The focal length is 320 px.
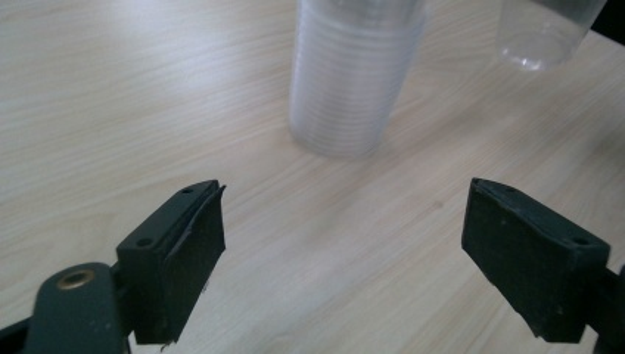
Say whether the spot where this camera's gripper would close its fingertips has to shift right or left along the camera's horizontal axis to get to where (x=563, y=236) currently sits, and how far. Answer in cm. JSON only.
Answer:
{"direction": "right", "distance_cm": 4.3}

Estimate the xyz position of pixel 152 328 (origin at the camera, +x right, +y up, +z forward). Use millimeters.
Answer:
(-34, -32, 68)

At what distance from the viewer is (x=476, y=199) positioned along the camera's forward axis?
91 millimetres

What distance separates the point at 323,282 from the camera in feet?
0.558

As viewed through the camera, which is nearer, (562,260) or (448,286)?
(562,260)

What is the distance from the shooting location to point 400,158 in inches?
9.11

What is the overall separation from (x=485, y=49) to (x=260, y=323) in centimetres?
35.6

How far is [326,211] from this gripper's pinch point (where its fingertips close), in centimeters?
8.4

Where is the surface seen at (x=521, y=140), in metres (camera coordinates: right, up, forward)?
(0.171, 0.030, 0.261)

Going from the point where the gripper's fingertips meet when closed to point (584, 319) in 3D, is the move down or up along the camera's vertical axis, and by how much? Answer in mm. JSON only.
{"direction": "down", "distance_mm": 22}

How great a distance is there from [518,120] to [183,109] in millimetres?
278

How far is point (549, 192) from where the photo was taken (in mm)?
231

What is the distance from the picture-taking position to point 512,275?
0.078 meters

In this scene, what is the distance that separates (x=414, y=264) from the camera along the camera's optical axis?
0.183m

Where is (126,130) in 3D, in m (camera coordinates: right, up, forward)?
(-0.126, 0.032, 0.215)

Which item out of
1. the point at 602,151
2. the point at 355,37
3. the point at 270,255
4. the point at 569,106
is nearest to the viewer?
the point at 355,37

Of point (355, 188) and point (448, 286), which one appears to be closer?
point (448, 286)

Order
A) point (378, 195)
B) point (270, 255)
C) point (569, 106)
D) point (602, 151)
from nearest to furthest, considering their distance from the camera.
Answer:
point (270, 255), point (378, 195), point (602, 151), point (569, 106)

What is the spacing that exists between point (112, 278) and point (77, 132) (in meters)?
0.192

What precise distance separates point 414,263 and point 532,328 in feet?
0.370

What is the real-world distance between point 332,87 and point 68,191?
6.41 inches

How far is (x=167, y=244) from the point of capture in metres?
0.067

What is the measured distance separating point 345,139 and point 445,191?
0.257ft

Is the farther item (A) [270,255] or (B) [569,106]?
(B) [569,106]

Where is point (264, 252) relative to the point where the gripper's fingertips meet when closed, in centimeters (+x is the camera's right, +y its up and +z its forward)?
(-3.6, -3.4, 6.2)

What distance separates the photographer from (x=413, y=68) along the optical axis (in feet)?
1.001

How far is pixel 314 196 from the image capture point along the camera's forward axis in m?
0.202
